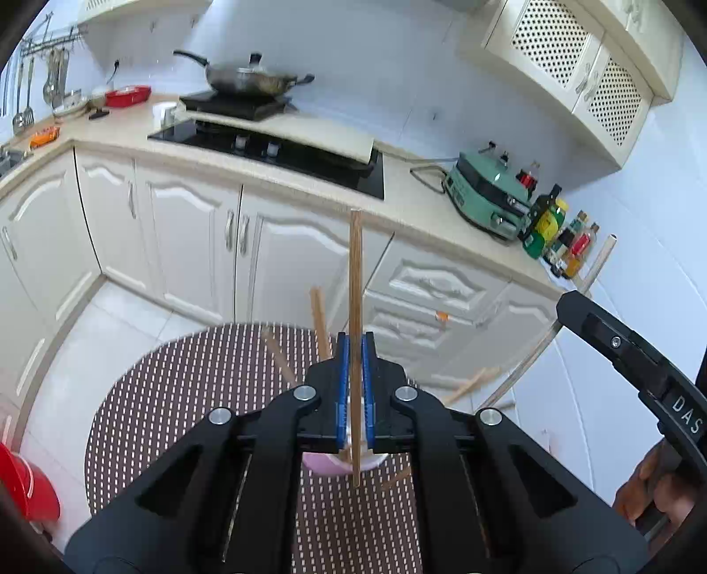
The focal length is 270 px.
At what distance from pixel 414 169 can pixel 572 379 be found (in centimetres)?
100.7

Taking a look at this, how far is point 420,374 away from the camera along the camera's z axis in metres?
1.10

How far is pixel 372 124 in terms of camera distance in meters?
0.98

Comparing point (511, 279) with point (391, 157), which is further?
point (391, 157)

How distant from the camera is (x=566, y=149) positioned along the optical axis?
2.851ft

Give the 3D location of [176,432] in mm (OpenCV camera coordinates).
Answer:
(-222, 197, 241)

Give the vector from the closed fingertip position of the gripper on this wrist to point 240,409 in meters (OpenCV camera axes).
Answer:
(-0.149, 0.141, 0.170)

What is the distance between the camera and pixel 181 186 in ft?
2.00

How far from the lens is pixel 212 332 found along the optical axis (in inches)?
14.37

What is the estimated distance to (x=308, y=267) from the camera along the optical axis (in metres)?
0.76

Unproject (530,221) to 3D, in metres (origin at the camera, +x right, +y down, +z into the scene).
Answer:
(0.643, -0.194, 0.843)

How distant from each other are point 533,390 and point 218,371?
3.660ft

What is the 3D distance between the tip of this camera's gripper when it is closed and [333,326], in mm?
807

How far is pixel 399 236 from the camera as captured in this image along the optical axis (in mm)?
662

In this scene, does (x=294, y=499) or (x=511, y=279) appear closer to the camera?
(x=294, y=499)

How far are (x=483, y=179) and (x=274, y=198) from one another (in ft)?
1.93

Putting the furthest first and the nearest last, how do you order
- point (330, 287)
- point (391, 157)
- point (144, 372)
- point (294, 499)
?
1. point (391, 157)
2. point (330, 287)
3. point (144, 372)
4. point (294, 499)

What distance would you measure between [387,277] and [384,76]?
0.77 meters

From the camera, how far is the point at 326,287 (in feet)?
2.63

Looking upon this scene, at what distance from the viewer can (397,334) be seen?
0.92 metres

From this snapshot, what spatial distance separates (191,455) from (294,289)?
78.6 centimetres

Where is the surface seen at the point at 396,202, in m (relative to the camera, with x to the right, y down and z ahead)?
(0.109, -0.188, 0.701)

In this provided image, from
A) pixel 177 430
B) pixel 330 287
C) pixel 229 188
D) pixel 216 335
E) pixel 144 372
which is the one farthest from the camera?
pixel 330 287

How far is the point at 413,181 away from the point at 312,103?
52.3cm

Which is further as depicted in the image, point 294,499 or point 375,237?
point 375,237

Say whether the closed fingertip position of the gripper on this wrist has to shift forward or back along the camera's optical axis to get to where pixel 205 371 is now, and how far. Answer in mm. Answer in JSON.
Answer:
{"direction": "forward", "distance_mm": 188}

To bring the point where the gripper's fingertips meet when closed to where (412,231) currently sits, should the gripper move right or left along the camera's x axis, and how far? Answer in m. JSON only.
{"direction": "right", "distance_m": 0.137}
